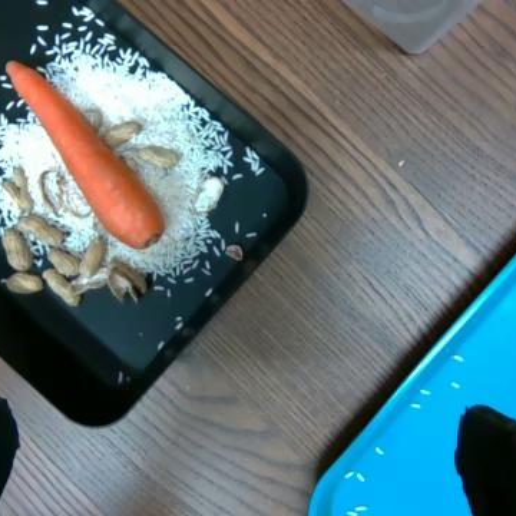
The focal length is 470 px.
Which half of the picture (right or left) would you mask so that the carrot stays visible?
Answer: Right
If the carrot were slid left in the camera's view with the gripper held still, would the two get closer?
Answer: No
